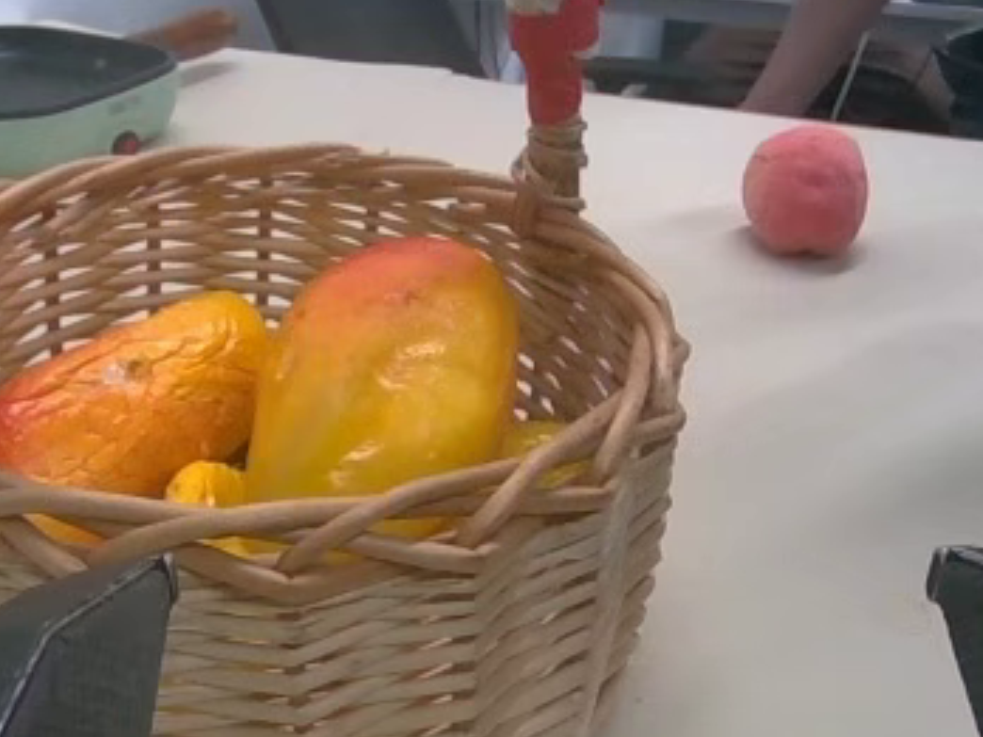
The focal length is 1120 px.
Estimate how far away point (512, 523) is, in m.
0.20
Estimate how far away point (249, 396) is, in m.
0.29
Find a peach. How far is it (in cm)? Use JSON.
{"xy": [803, 190], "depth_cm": 53.8}
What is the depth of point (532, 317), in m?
0.30
